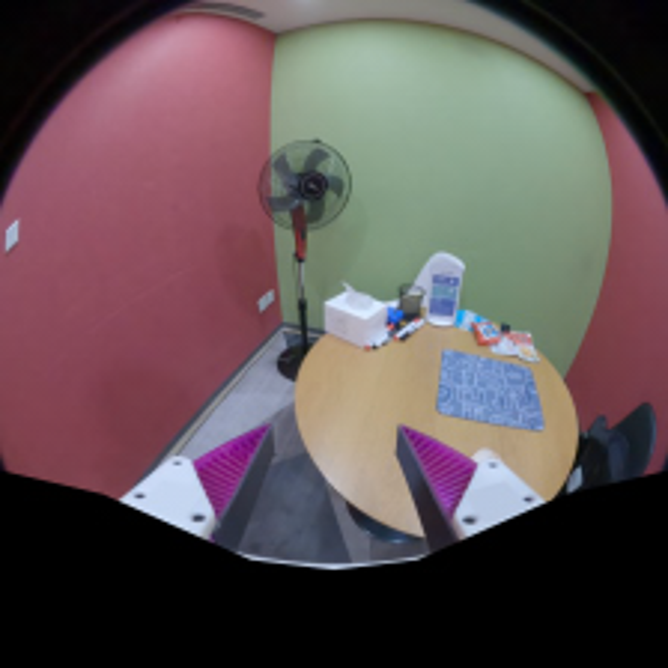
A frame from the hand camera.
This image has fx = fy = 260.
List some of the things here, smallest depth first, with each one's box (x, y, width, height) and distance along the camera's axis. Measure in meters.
- blue patterned placemat: [435, 349, 108, 80]; 0.569 m
- white tissue box: [325, 292, 63, 54]; 0.691 m
- snack packet: [492, 334, 27, 21]; 0.715 m
- snack packet: [507, 331, 33, 30]; 0.723 m
- snack packet: [471, 322, 30, 24]; 0.737 m
- white plastic bottle: [415, 253, 50, 72]; 0.796 m
- snack packet: [456, 310, 30, 21]; 0.844 m
- black pedestal fan: [259, 140, 93, 239]; 0.990 m

